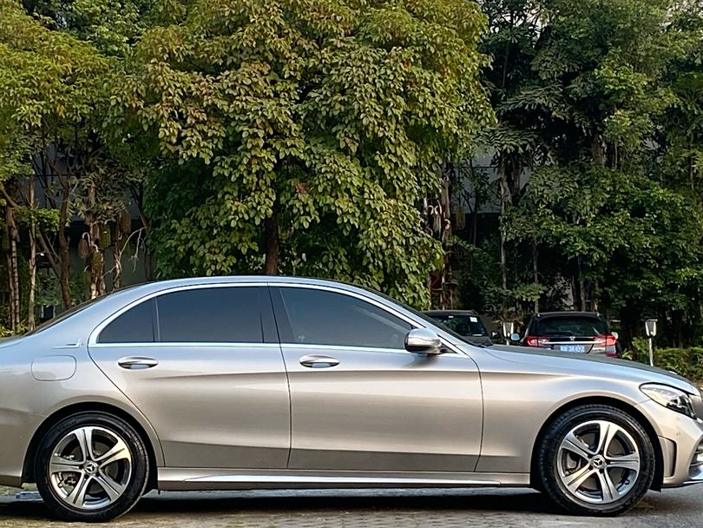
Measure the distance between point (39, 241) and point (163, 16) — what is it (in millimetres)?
9820

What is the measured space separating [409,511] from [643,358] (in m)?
20.5

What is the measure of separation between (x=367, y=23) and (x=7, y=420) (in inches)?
593

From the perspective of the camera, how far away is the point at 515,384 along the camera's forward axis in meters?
8.21

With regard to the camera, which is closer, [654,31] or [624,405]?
[624,405]

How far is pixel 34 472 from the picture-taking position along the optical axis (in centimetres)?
799

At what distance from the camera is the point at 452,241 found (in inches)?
1203

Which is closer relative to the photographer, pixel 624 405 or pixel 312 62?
pixel 624 405

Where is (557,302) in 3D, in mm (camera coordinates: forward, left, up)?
(31658, -5346, -1002)

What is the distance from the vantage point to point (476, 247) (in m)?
32.0

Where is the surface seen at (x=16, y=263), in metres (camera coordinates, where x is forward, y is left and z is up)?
(31.09, 8.63, 0.01)

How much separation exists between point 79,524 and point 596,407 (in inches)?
139

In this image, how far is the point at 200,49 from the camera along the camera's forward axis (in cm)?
2134

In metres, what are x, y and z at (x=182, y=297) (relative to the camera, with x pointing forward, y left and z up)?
(8.45, 1.18, -0.23)

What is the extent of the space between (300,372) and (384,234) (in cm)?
1324

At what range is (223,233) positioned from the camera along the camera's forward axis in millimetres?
21773

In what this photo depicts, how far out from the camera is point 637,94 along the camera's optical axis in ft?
89.7

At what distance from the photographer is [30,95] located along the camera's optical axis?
2334 cm

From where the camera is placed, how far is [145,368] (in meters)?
8.06

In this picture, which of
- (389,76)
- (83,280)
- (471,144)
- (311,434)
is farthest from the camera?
(83,280)

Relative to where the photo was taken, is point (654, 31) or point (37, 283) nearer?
point (654, 31)

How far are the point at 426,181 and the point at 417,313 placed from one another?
1499 cm

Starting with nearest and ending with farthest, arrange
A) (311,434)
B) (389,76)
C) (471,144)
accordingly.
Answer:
(311,434), (389,76), (471,144)
